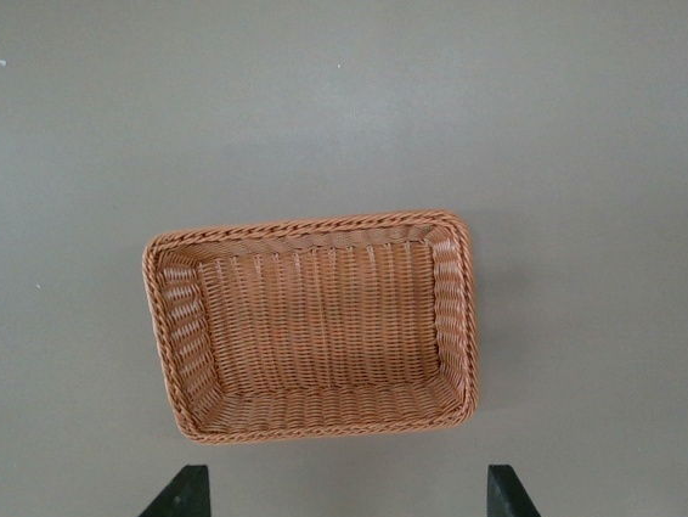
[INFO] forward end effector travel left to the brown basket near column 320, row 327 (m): 0.399
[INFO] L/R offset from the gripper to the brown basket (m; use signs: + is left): 0.061
